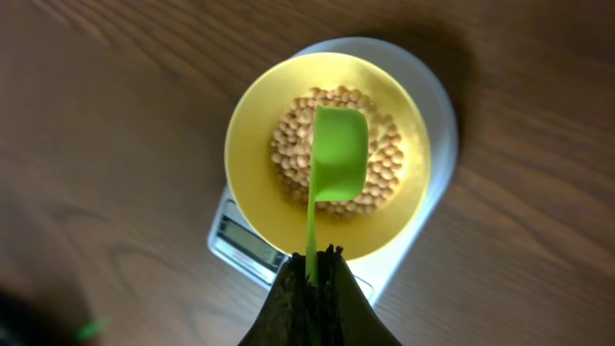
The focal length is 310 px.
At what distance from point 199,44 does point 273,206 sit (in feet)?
0.581

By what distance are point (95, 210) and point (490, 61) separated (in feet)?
1.354

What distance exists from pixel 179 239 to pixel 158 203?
0.044 m

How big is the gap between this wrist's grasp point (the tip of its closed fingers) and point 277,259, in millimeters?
175

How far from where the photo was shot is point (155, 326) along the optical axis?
0.346 meters

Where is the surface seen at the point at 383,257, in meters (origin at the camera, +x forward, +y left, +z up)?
(0.230, -0.059, -0.063)

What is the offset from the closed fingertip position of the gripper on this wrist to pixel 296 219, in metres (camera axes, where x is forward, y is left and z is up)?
(0.119, 0.005, 0.002)

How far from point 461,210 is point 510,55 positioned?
0.370 ft

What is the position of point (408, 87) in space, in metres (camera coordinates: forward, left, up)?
(0.198, -0.066, 0.053)

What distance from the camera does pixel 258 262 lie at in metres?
0.273

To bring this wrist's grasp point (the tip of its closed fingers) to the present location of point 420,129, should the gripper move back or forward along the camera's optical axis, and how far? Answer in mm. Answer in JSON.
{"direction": "forward", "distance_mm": 61}

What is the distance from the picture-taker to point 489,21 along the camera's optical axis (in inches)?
8.35

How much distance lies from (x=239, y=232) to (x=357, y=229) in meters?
0.118

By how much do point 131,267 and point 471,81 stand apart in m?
0.379

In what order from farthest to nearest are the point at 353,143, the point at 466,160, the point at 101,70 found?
the point at 101,70 → the point at 466,160 → the point at 353,143

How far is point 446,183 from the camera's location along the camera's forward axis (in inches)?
8.42

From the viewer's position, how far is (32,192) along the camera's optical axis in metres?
0.389

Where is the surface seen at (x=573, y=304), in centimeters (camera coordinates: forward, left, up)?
(21.5, -18.7, -9.2)

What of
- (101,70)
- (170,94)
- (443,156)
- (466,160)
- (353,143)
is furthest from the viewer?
(101,70)

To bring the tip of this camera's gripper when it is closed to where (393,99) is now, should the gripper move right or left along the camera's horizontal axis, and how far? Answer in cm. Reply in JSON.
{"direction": "right", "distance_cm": 5.2}

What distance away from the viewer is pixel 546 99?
0.678ft

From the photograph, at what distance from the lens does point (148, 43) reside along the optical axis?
12.03 inches

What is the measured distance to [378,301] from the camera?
0.259 meters

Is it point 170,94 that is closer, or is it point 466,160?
point 466,160

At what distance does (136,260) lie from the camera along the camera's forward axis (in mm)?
343

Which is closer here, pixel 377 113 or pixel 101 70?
pixel 377 113
